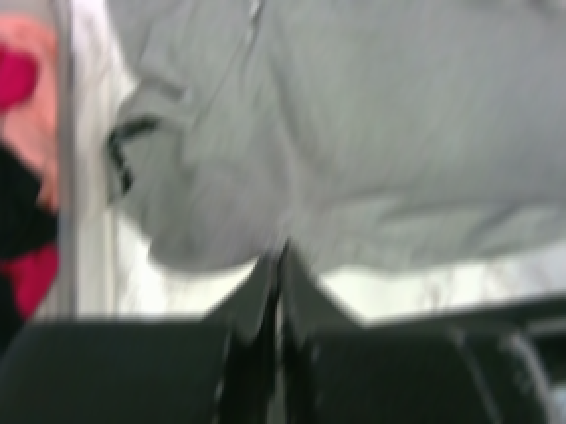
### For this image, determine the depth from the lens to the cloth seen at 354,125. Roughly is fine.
0.48 m.

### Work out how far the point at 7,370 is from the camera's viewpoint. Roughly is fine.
0.03 m.

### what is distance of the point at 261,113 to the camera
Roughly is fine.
0.45 m.

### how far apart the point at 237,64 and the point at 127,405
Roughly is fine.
0.47 m.

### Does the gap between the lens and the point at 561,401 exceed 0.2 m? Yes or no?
Yes.

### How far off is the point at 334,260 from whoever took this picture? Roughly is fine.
0.45 m.

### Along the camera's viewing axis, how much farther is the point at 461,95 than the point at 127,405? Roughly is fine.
0.48 m.

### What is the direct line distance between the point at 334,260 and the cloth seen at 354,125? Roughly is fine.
0.18 m.

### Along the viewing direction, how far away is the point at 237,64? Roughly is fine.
0.46 m.

